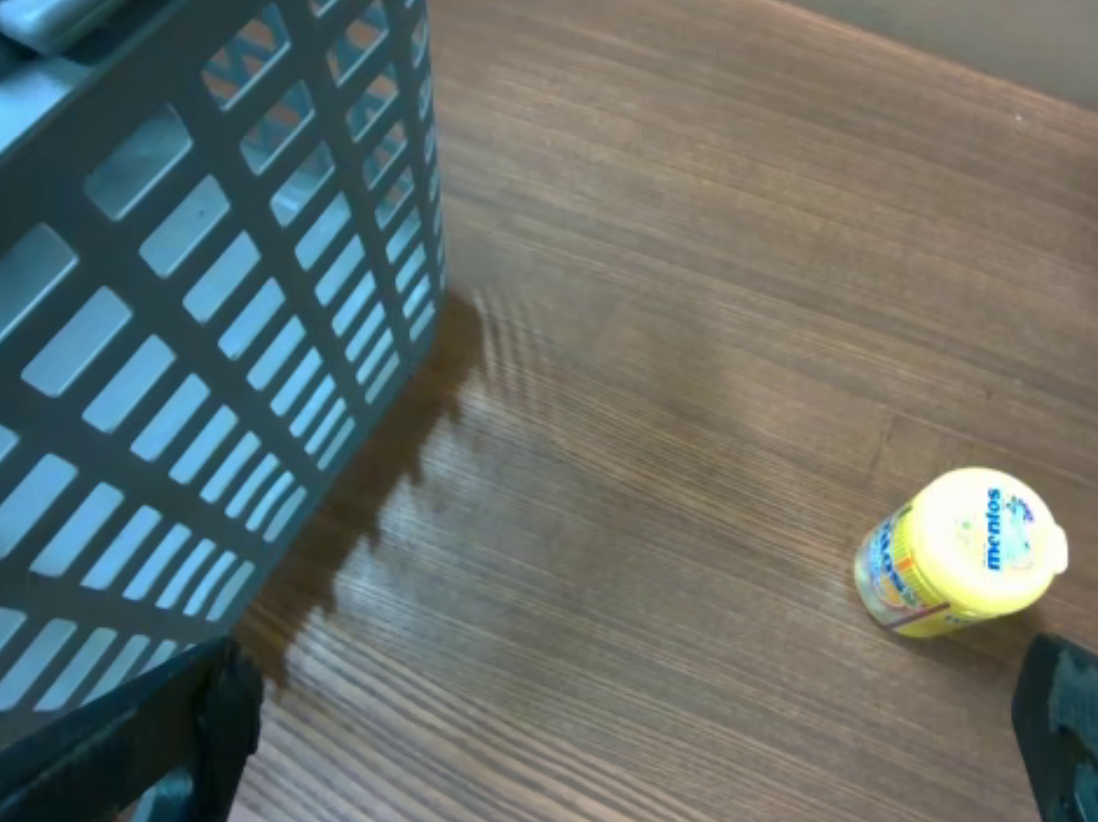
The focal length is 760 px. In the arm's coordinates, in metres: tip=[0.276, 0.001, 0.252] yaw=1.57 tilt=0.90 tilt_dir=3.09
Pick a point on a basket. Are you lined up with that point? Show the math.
Basket: pixel (165, 251)
Going straight down, the gripper lands at: (595, 744)
Gap right in the image ≈ -0.109 m
Gap up in the image ≈ 0.101 m
Image right, in the arm's axes = (cos(yaw), sin(yaw)) = (cos(1.57), sin(1.57)) = (0.001, 1.000)
Image up, in the arm's axes = (-sin(yaw), cos(yaw)) = (-1.000, 0.001)
Move = gap right · image right + gap up · image up = -0.109 · (0.001, 1.000) + 0.101 · (-1.000, 0.001) = (-0.101, -0.109) m
Goal = tip + move = (0.276, 0.001) + (-0.101, -0.109) = (0.175, -0.108) m
Distance to move = √((-0.101)² + (-0.109)²) = 0.149 m
Lined up (within 0.02 m)? 0.149 ≥ 0.02, so no
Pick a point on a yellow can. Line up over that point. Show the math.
Yellow can: pixel (961, 558)
Going straight down, the gripper lands at: (595, 744)
Gap right in the image ≈ 0.134 m
Gap up in the image ≈ 0.062 m
Image right, in the arm's axes = (cos(yaw), sin(yaw)) = (cos(1.57), sin(1.57)) = (0.001, 1.000)
Image up, in the arm's axes = (-sin(yaw), cos(yaw)) = (-1.000, 0.001)
Move = gap right · image right + gap up · image up = 0.134 · (0.001, 1.000) + 0.062 · (-1.000, 0.001) = (-0.062, 0.134) m
Goal = tip + move = (0.276, 0.001) + (-0.062, 0.134) = (0.214, 0.135) m
Distance to move = √((-0.062)² + 0.134²) = 0.148 m
Already lined up (within 0.02 m)? 0.148 ≥ 0.02, so no
